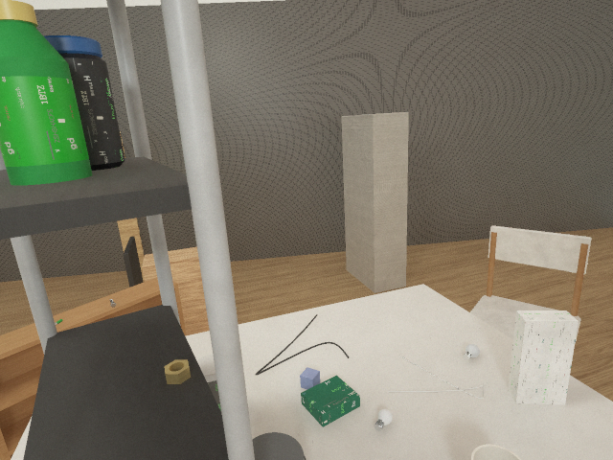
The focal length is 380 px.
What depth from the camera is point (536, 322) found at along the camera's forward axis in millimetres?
647

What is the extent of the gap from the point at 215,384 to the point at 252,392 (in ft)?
0.483

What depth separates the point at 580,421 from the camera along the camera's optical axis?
65.0 cm

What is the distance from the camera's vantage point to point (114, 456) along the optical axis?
0.331 meters

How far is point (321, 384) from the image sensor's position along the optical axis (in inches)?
29.07

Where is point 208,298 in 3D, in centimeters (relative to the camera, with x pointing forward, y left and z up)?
(27.4, 7.1, -5.0)

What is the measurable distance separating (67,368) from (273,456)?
0.272 metres

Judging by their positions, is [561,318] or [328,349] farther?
[328,349]

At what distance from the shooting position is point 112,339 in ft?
1.695

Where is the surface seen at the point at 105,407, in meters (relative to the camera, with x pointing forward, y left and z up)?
(0.390, 0.207, -0.183)

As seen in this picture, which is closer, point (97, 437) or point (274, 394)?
point (97, 437)

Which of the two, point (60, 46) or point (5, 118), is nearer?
point (5, 118)

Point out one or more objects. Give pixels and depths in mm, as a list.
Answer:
- nut (177, 372): 417 mm
- bottle (36, 104): 291 mm
- box (329, 401): 694 mm

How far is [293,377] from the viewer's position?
0.807m

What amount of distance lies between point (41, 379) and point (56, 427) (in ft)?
0.328

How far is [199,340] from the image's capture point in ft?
3.168

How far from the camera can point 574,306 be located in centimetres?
179.2

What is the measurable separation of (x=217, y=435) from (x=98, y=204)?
0.782ft
